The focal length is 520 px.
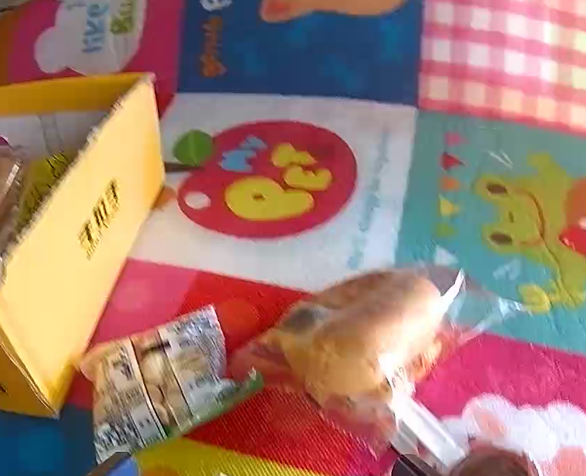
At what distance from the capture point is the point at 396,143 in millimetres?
363

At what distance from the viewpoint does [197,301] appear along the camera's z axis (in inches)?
10.38

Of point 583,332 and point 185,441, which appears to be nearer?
point 185,441

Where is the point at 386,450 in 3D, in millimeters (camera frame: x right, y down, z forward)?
(39, 85, 201)

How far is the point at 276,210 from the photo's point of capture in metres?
0.320

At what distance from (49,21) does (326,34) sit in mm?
279

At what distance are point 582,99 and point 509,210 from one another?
13.4 cm

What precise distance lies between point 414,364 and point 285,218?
5.49 inches

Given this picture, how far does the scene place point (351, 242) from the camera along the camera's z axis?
297mm

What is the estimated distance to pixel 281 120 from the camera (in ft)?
1.288

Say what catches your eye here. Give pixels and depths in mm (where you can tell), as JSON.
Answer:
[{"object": "box", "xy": [73, 257], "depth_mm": 224}, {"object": "play mat", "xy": [539, 39], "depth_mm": 357}, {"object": "clear wrapper", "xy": [362, 335]}]

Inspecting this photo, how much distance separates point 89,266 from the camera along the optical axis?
0.788 ft

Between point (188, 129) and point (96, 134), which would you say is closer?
point (96, 134)

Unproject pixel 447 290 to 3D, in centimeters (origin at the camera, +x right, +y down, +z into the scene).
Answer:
(6.5, 2.1, 21.5)

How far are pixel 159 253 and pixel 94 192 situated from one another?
6.1cm

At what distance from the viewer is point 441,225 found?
12.09 inches

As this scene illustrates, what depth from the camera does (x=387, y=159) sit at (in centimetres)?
35.2

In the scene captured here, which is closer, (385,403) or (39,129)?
(385,403)
